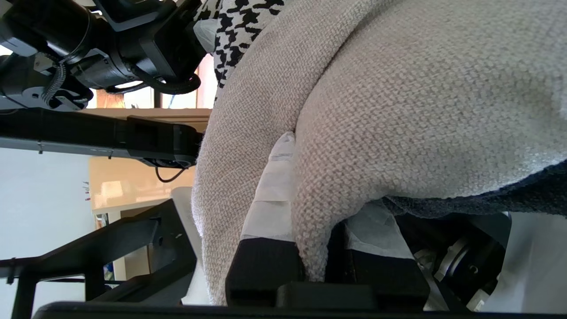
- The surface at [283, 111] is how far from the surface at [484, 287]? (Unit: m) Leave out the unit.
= 0.557
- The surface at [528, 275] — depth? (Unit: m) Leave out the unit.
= 0.415
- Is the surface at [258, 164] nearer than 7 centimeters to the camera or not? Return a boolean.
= false
